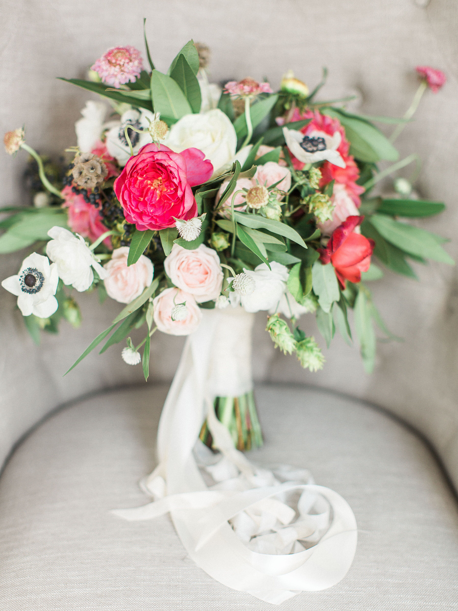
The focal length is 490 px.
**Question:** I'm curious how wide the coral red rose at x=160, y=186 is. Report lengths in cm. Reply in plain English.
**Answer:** The coral red rose at x=160, y=186 has a width of 8.3 cm.

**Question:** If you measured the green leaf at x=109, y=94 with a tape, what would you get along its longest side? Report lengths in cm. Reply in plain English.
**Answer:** Tip to tip, the green leaf at x=109, y=94 measures about 9.6 cm.

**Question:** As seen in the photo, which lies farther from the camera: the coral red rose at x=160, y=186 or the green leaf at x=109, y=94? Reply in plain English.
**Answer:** Of the coral red rose at x=160, y=186 and the green leaf at x=109, y=94, the one farther from the camera is the green leaf.

